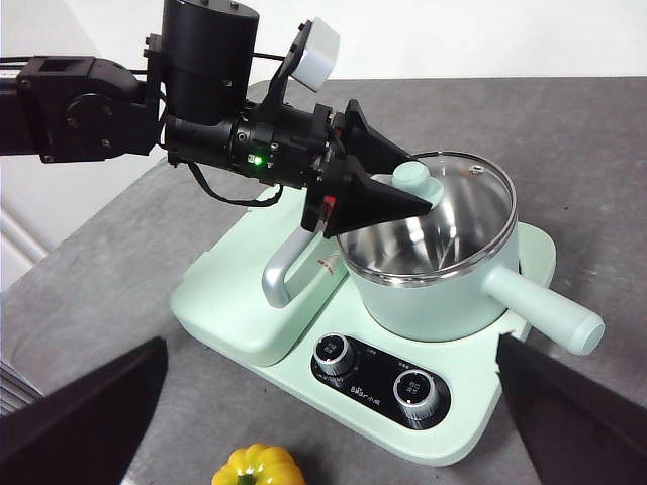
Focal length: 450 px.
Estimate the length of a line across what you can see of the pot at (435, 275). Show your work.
Real size ≈ 13.5 cm
Opposite edges: (385, 326), (517, 241)
Size in the image = √((517 − 385)² + (326 − 241)²) = 157 px
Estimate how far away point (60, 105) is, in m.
0.296
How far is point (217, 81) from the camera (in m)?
0.303
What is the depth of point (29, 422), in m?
0.080
